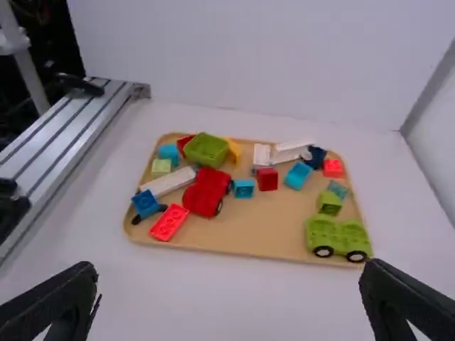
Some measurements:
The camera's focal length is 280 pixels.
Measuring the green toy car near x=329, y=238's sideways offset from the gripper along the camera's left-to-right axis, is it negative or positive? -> positive
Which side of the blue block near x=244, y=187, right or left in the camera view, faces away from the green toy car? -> left
